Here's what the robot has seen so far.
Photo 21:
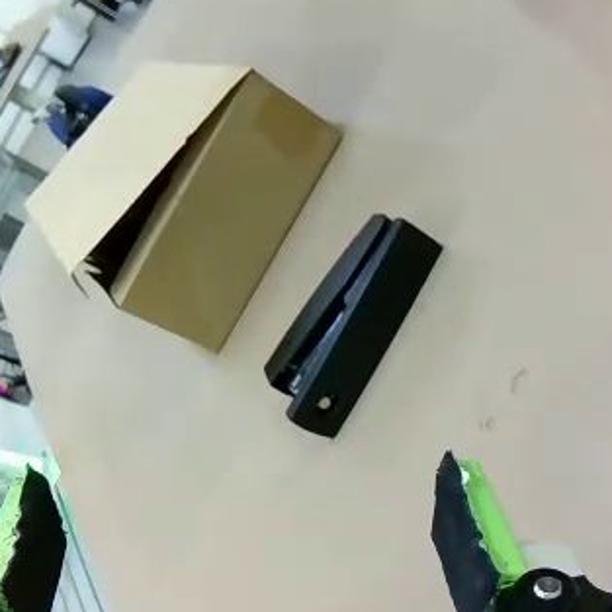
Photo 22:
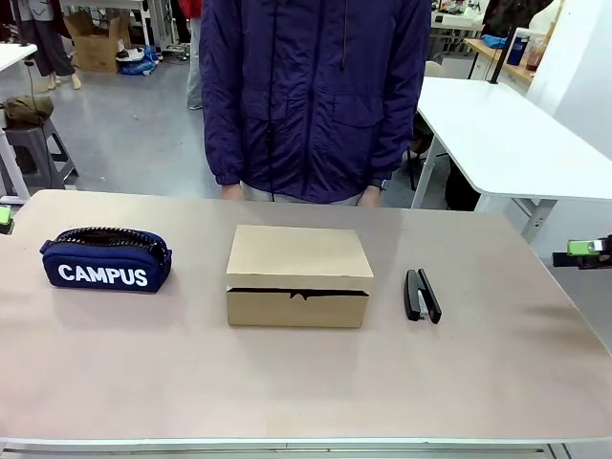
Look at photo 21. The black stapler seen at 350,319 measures 5.1 cm across.
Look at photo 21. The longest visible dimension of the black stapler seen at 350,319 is 11.9 cm.
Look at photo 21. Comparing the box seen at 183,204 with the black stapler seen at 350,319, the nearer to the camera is the black stapler.
